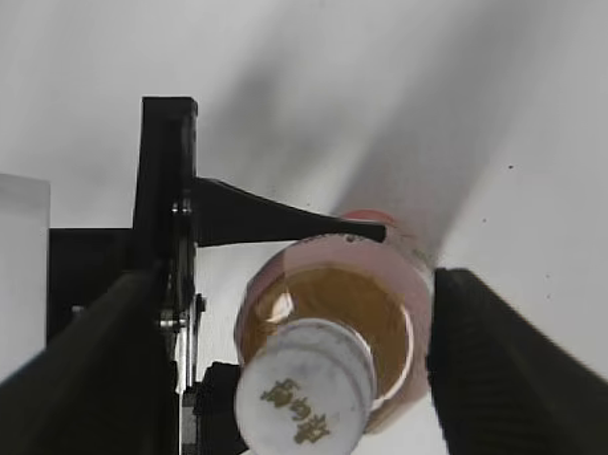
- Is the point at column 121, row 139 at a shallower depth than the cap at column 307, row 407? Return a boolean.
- False
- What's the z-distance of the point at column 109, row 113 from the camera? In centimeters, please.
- 39.7 centimeters
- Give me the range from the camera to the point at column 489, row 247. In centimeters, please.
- 36.4 centimeters
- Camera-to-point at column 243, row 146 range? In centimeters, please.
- 38.6 centimeters
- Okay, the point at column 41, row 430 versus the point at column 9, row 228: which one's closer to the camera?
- The point at column 41, row 430
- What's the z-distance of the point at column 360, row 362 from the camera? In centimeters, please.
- 15.6 centimeters
